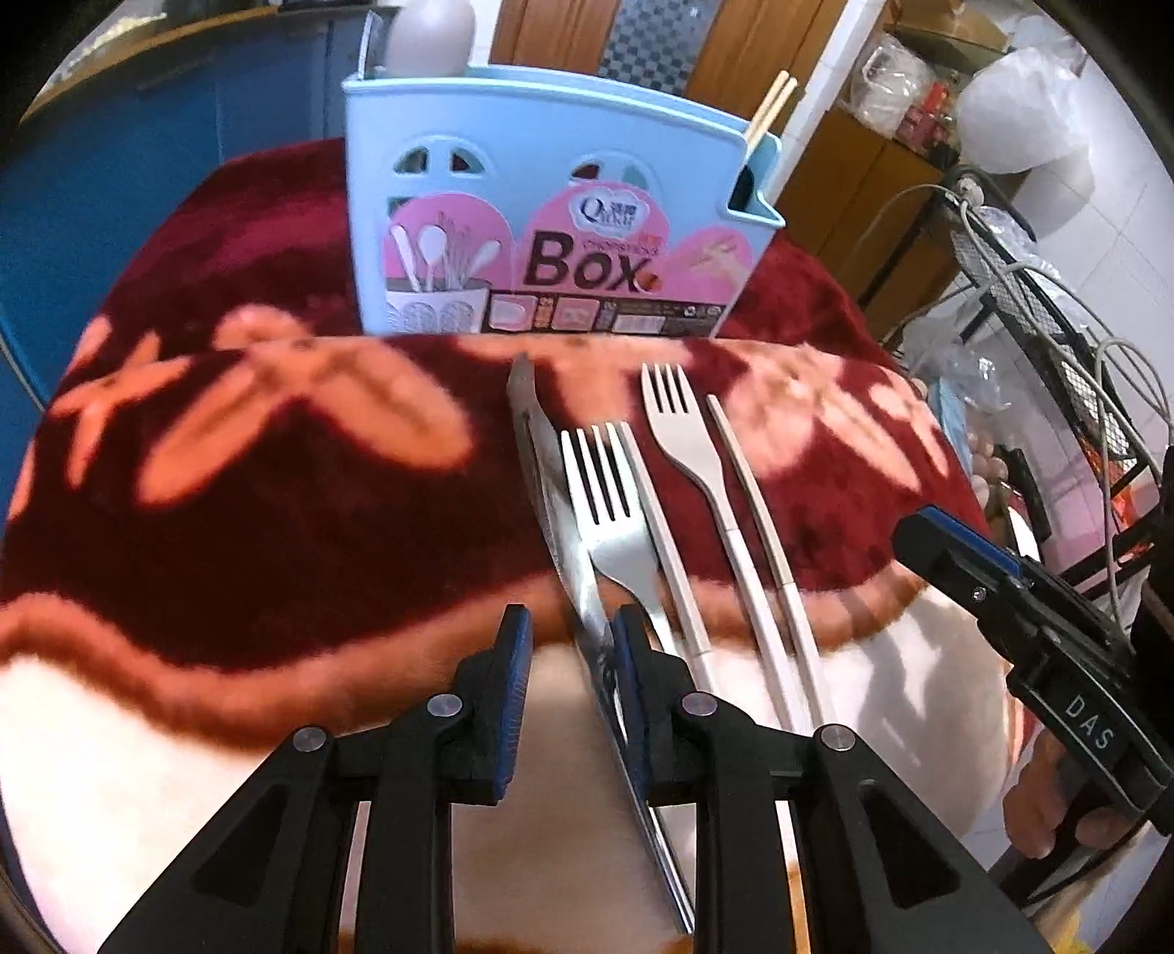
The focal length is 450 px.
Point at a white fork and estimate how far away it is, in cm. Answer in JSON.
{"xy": [617, 541], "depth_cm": 14.7}
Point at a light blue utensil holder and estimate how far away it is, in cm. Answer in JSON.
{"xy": [503, 137], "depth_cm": 11.2}
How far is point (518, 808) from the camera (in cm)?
10.2
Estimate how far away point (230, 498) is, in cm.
12.1
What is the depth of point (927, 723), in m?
0.137
